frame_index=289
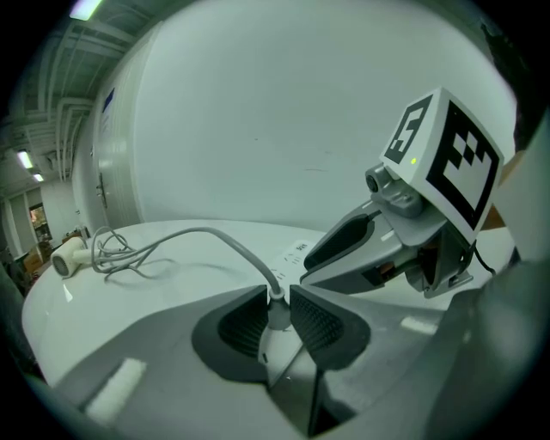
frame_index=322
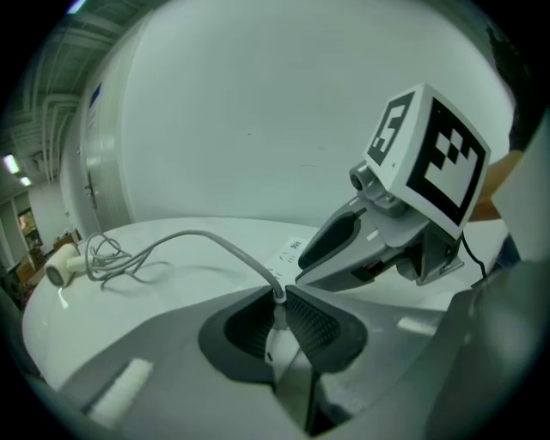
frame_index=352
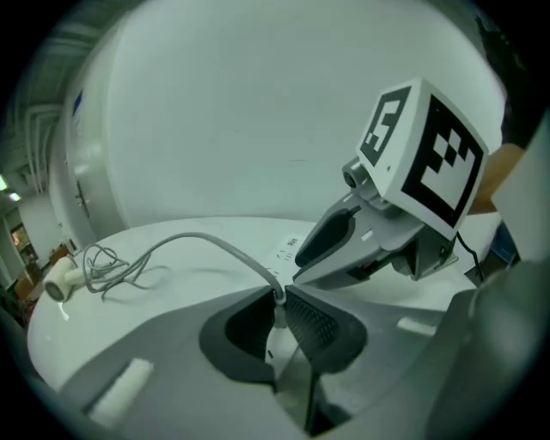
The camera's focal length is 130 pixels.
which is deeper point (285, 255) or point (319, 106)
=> point (319, 106)
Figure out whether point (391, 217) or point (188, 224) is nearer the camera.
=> point (391, 217)
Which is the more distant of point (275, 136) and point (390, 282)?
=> point (275, 136)
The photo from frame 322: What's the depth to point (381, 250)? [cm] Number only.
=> 7.8
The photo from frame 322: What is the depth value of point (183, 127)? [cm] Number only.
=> 31.4
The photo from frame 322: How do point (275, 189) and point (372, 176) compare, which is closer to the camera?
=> point (372, 176)
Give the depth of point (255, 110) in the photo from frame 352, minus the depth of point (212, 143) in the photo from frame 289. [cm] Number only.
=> -7.6
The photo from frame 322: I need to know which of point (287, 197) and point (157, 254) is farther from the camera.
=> point (287, 197)
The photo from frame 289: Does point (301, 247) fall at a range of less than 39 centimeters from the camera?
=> Yes.
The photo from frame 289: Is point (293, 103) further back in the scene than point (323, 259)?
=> Yes.
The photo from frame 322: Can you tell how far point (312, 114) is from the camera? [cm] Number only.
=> 27.9
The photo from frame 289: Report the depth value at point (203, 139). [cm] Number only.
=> 35.1
